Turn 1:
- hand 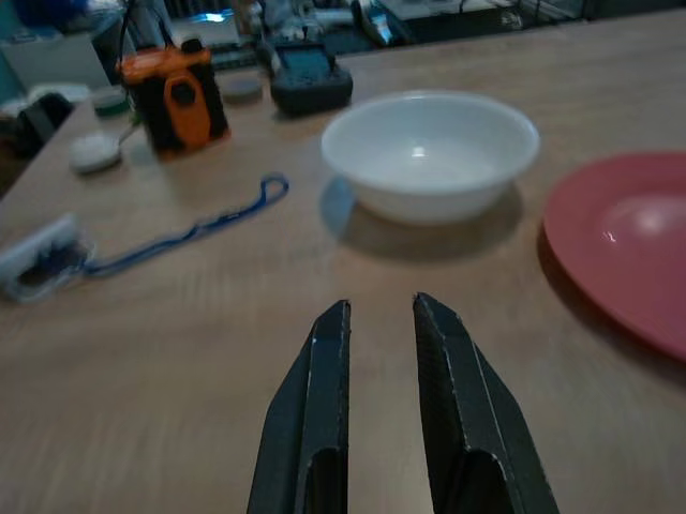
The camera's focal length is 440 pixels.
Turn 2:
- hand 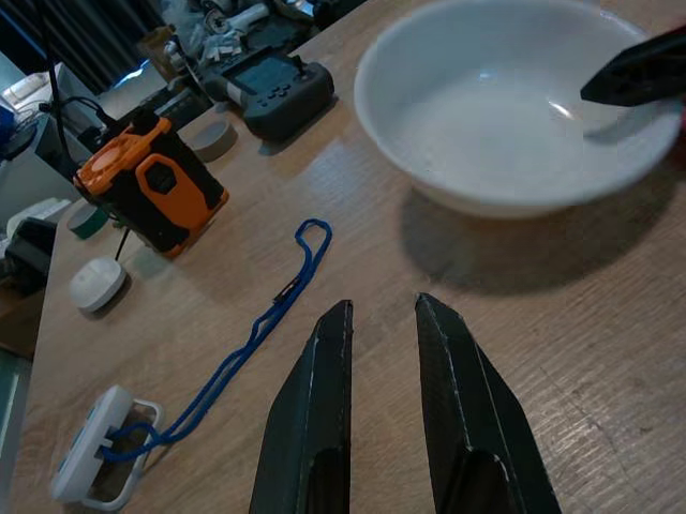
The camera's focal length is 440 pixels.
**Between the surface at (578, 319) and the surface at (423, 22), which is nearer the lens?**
The surface at (578, 319)

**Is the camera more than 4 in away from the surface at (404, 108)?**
Yep

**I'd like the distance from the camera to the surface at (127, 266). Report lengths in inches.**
15.6 in

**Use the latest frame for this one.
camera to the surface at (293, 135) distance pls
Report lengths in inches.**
16.6 in

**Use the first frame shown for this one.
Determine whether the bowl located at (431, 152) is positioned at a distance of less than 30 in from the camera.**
Yep

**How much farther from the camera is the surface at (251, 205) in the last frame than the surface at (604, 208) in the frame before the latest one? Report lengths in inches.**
2.5 in

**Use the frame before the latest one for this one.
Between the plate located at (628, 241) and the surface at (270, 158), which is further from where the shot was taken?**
The surface at (270, 158)

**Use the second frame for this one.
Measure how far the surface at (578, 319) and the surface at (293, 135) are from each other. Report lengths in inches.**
12.1 in

